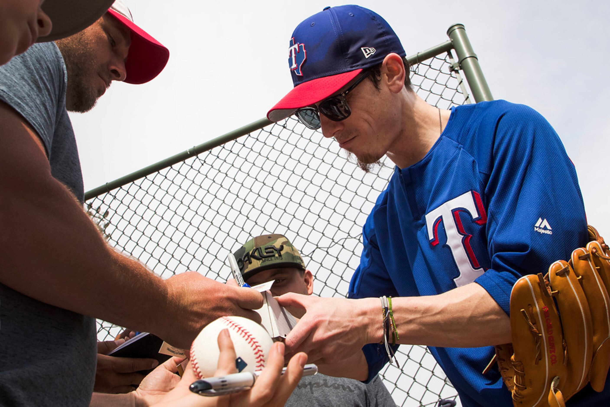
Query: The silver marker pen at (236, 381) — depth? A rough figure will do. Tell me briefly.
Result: Roughly 57 cm.
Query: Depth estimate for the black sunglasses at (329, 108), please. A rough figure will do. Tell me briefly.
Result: The black sunglasses at (329, 108) sits about 97 cm away.
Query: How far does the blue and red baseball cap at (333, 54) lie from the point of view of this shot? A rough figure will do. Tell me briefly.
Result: Around 96 cm.
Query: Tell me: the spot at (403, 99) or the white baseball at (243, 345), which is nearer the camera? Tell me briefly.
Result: That's the white baseball at (243, 345).
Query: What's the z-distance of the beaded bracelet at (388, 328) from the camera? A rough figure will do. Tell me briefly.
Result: It's about 81 cm away.
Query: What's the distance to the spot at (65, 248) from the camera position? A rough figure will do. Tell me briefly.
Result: Looks like 65 cm.
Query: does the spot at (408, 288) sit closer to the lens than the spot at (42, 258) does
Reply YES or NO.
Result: NO
